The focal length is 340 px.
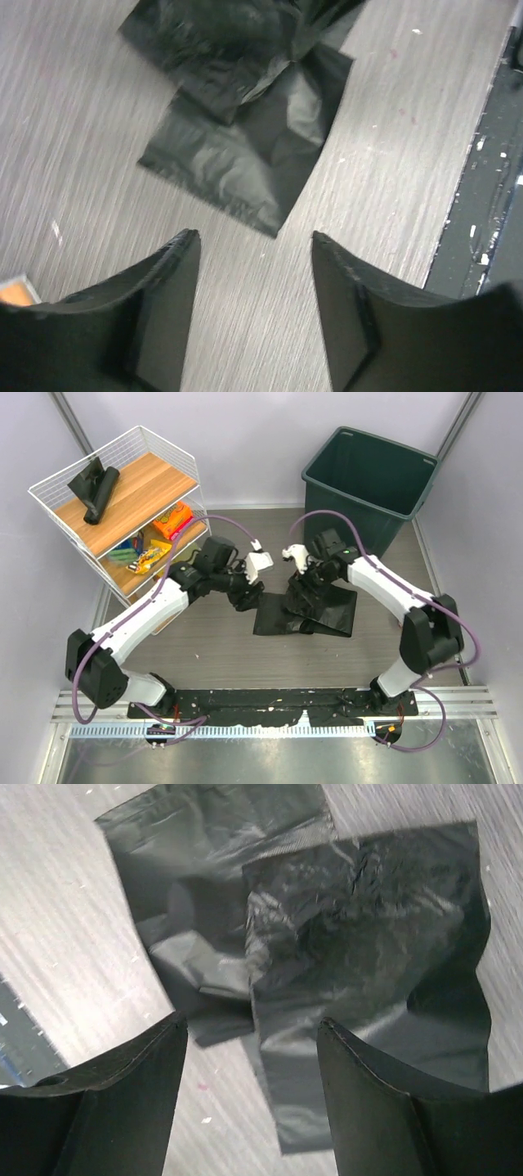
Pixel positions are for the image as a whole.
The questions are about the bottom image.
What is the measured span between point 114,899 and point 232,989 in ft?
0.389

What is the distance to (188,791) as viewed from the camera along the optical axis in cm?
23.3

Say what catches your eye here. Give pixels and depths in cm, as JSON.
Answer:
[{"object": "trash bags", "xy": [368, 930], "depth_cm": 21.9}]

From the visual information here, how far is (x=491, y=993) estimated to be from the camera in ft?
0.770

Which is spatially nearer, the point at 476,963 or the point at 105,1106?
the point at 105,1106

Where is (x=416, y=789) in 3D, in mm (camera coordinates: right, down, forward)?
(96, -118, 210)

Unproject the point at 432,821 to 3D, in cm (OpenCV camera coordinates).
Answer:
(10.7, -10.0, 21.3)

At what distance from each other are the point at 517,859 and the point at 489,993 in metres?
0.088

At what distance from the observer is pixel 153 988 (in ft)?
0.922

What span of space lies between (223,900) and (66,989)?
0.168 meters

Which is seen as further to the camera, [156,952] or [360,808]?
[156,952]

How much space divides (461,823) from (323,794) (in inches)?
3.43

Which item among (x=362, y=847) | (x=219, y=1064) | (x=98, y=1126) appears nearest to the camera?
(x=98, y=1126)

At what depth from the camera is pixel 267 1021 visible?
241mm

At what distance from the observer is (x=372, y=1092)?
0.080m

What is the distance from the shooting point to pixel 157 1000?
0.283 metres

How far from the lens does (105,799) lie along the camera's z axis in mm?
244

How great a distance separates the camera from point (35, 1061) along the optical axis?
0.326 m
